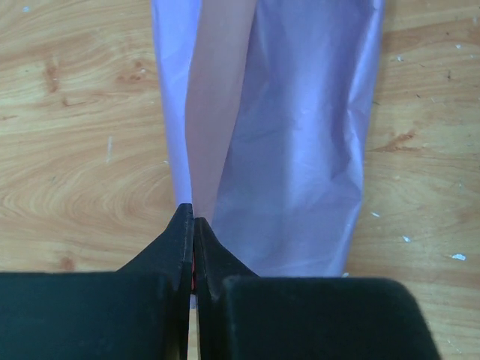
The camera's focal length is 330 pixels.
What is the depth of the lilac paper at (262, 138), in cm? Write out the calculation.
Real size ≈ 13.0 cm
Edges: (167, 138), (364, 138)
Size in the image = 364 - 167 = 197 px
Distance from the camera = focal length · real size / size in the image = 330 · 13.0 / 197 = 21.8 cm
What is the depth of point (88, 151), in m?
0.274
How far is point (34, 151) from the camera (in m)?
0.296
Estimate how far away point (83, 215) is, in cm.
27.2
